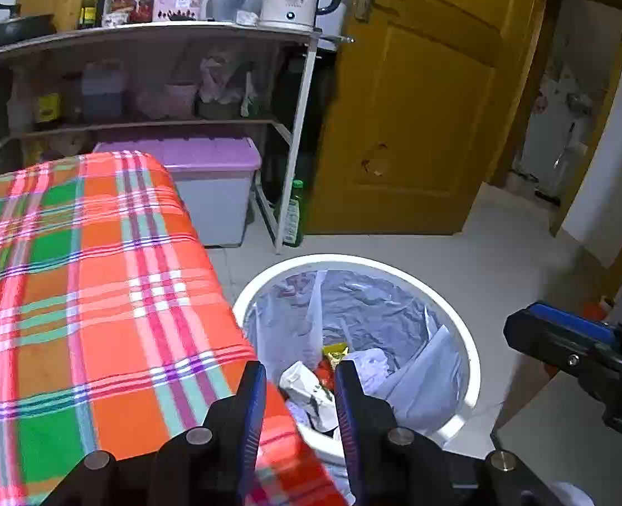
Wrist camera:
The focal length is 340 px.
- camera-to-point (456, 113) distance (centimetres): 116.8
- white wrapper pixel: (305, 382)
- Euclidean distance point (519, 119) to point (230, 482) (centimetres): 299.4
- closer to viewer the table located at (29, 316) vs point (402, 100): table located at (29, 316)
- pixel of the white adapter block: Not visible.
